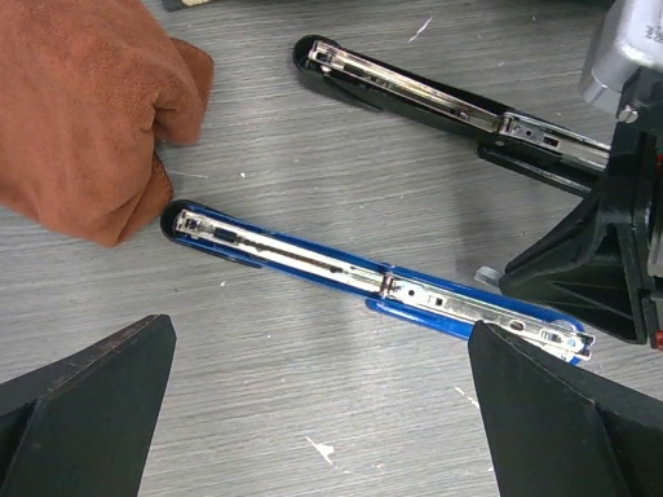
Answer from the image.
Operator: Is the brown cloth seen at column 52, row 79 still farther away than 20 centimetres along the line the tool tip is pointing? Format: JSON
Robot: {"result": false}
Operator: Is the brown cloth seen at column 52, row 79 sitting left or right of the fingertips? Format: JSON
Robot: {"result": "left"}
